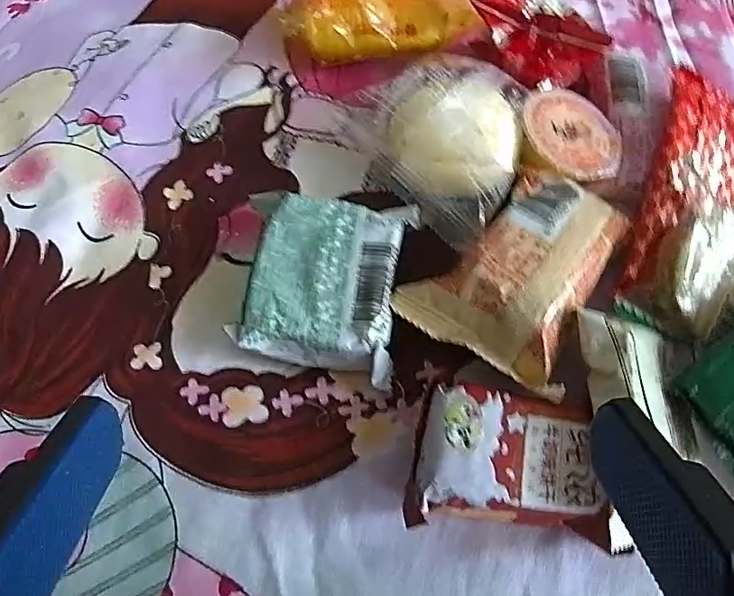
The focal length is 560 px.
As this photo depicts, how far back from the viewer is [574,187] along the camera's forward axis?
20.8 centimetres

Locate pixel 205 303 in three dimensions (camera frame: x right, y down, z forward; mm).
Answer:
(-65, 3, 216)

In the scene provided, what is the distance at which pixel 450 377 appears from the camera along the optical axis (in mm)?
207

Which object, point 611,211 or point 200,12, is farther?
point 200,12

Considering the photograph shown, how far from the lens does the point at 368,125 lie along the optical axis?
226mm

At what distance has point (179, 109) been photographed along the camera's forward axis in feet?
0.82

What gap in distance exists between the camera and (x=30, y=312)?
206 mm

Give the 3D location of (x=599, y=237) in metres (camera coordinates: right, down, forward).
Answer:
(0.087, -0.021, 0.194)

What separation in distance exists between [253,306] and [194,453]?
5.8 cm

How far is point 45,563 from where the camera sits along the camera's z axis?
0.07 metres

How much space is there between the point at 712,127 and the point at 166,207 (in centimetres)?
25.4

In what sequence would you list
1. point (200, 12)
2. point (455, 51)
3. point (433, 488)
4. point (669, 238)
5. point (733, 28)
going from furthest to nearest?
point (733, 28) → point (200, 12) → point (455, 51) → point (669, 238) → point (433, 488)

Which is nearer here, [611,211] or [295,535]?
[295,535]

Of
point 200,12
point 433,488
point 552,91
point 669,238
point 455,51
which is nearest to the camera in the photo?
point 433,488

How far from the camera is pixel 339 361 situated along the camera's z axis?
7.70 inches

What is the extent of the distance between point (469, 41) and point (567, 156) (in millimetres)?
87

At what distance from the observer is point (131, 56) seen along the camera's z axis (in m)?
0.26

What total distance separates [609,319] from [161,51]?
255 millimetres

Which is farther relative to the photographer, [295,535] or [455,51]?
[455,51]

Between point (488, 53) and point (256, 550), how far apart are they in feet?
0.75

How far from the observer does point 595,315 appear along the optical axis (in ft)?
0.58

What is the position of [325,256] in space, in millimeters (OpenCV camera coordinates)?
(-15, -15, 198)

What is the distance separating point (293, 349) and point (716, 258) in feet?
0.54
